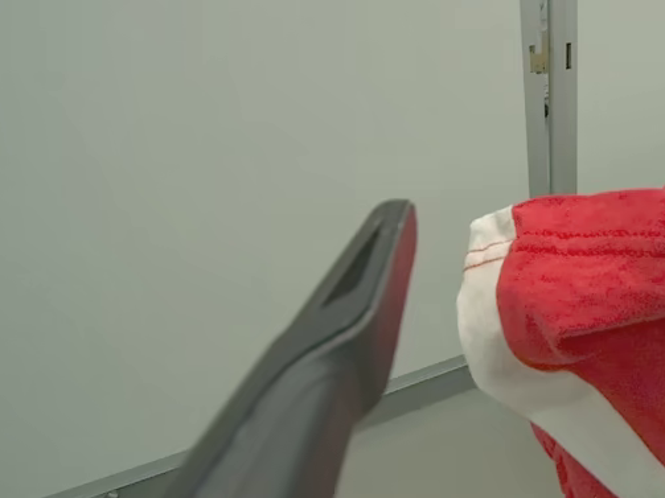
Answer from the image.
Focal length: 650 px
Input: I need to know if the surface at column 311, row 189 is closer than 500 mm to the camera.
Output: No
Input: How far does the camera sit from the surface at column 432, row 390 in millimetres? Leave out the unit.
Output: 978
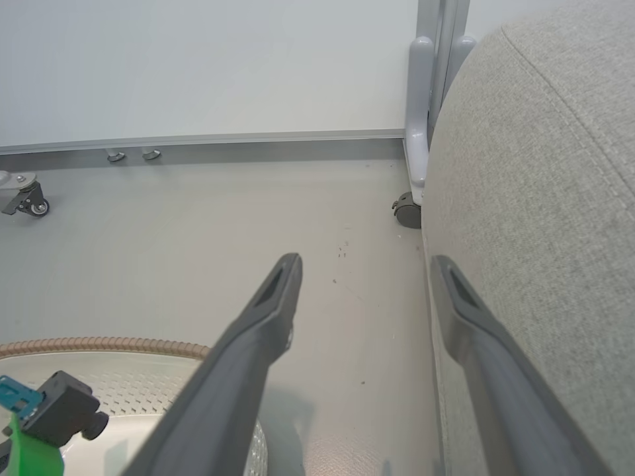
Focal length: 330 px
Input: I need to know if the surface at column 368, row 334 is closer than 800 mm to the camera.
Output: Yes
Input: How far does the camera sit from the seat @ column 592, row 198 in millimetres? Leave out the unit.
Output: 118
